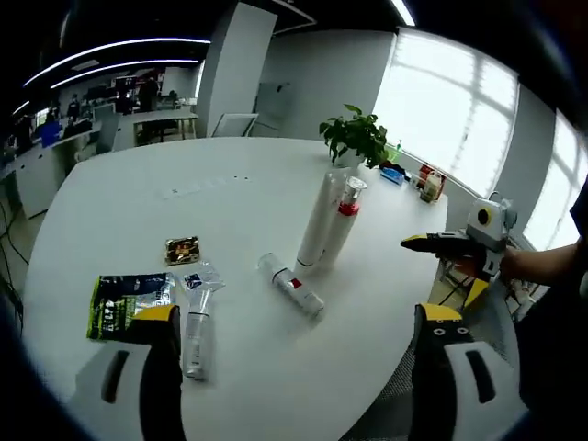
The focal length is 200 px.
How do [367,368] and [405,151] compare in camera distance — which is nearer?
[367,368]

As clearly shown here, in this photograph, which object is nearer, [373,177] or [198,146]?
[198,146]

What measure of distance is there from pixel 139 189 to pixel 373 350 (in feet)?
2.112

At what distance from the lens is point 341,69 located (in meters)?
2.132

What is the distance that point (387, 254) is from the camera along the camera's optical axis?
0.436 m

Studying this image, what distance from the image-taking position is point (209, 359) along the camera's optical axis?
16.9 cm

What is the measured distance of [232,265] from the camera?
0.998 ft

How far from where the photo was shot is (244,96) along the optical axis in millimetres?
2417

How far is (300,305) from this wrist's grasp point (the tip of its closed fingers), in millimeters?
143

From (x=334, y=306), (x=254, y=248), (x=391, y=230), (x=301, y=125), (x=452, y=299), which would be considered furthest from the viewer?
(x=301, y=125)

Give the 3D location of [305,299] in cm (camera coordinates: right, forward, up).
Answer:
(1.1, 25.3, -10.9)

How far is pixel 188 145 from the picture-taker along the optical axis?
78.4 centimetres

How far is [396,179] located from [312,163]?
21.84 inches

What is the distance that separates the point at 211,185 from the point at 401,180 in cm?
108.1

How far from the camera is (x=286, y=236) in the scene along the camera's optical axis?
0.405m

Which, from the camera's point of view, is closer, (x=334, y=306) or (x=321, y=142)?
(x=334, y=306)

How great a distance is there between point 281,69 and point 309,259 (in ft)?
12.316

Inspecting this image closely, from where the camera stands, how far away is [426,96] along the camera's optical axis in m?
1.596

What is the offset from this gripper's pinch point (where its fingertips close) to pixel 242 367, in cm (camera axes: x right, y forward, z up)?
(-6.3, 5.0, -12.4)

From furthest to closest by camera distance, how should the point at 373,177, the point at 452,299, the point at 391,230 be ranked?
1. the point at 452,299
2. the point at 373,177
3. the point at 391,230

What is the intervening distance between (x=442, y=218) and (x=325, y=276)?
863 millimetres

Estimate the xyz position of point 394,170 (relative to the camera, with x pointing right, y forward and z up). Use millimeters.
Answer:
(614, 1093, 316)

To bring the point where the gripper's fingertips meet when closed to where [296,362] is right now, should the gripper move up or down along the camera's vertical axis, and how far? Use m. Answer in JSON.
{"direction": "down", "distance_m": 0.128}

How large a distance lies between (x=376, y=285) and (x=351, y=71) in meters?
2.869

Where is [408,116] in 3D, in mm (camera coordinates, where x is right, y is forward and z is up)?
(1368, 1860, 1287)

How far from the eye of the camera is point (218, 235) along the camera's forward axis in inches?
13.94

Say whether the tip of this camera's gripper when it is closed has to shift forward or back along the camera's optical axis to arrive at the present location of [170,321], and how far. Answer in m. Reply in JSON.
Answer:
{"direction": "back", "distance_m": 0.050}
